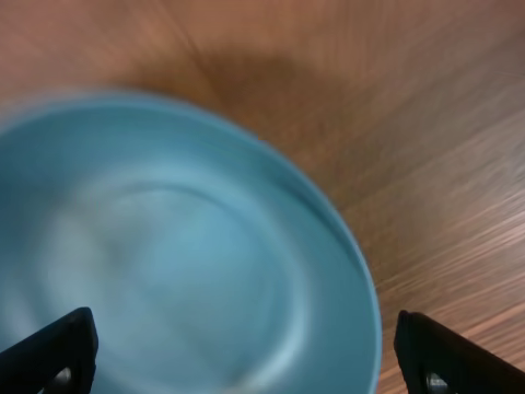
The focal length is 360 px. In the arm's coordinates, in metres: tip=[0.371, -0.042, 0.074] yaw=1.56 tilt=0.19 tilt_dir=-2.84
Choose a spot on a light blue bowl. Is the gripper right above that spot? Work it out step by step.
Light blue bowl: at (123, 209)
Spot straight below the gripper: (265, 226)
Error right in the picture ~ -0.071 m
Error up in the picture ~ 0.006 m
Picture right, in the arm's axes = (cos(yaw), sin(yaw)) = (cos(1.56), sin(1.56)) = (0.011, 1.000)
Picture up, in the arm's axes = (-sin(yaw), cos(yaw)) = (-1.000, 0.011)
Move = error right * picture right + error up * picture up = -0.071 * (0.011, 1.000) + 0.006 * (-1.000, 0.011) = (-0.007, -0.071) m
New position = tip + move = (0.371, -0.042) + (-0.007, -0.071) = (0.364, -0.113) m
Distance to move = sqrt((-0.007)**2 + (-0.071)**2) = 0.071 m
Lined up (within 0.02 m)? 0.071 >= 0.02, so no
